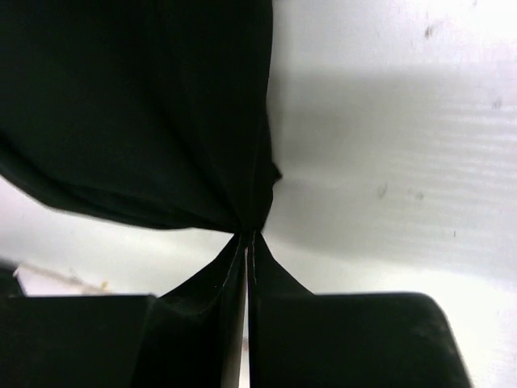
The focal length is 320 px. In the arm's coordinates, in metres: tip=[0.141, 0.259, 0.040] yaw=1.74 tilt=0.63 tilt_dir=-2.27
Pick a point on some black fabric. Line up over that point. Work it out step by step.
Black fabric: at (161, 105)
Going straight down, the gripper lands at: (263, 222)
Gap right in the picture: about -0.050 m
Gap up in the picture: about 0.057 m
Picture right, in the arm's axes = (cos(yaw), sin(yaw)) = (cos(1.74), sin(1.74)) = (-0.168, 0.986)
Picture up, in the arm's axes = (-sin(yaw), cos(yaw)) = (-0.986, -0.168)
Move = gap right * picture right + gap up * picture up = -0.050 * (-0.168, 0.986) + 0.057 * (-0.986, -0.168) = (-0.048, -0.059) m
New position = tip + move = (0.141, 0.259) + (-0.048, -0.059) = (0.093, 0.200) m
Length of the move = sqrt((-0.048)^2 + (-0.059)^2) = 0.076 m
Lined up to begin with (within 0.02 m)? 0.076 >= 0.02, so no
